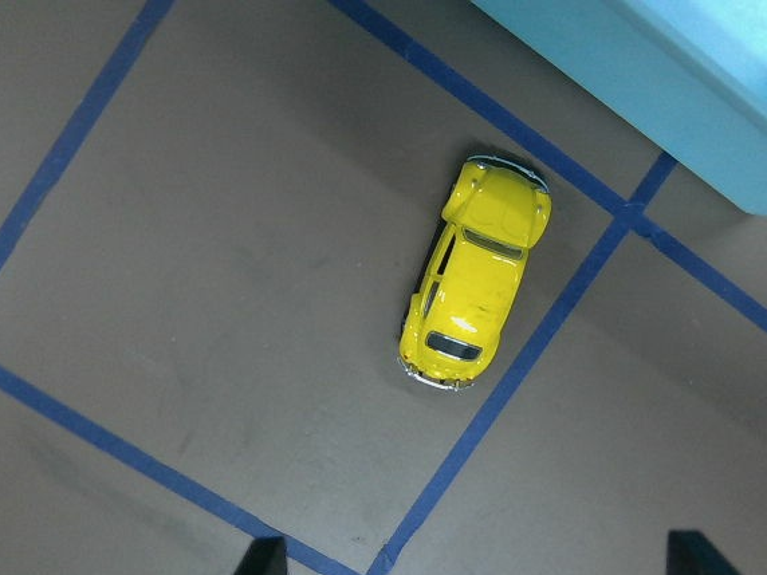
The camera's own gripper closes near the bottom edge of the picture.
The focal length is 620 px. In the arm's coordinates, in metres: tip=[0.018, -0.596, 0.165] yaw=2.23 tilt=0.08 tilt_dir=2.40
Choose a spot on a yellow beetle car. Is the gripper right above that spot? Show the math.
Yellow beetle car: at (496, 211)
Spot straight below the gripper: (426, 409)
Offset right in the image ≈ 0.031 m
Offset up in the image ≈ 0.099 m
Image right, in the arm's axes = (cos(yaw), sin(yaw)) = (cos(2.23), sin(2.23)) = (-0.612, 0.790)
Image up, in the arm's axes = (-sin(yaw), cos(yaw)) = (-0.790, -0.612)
Move = offset right · image right + offset up · image up = 0.031 · (-0.612, 0.790) + 0.099 · (-0.790, -0.612) = (-0.097, -0.036) m
New position = tip + move = (0.018, -0.596) + (-0.097, -0.036) = (-0.079, -0.632) m
Distance to move = √((-0.097)² + (-0.036)²) = 0.103 m
Lined up (within 0.02 m)? 0.103 ≥ 0.02, so no
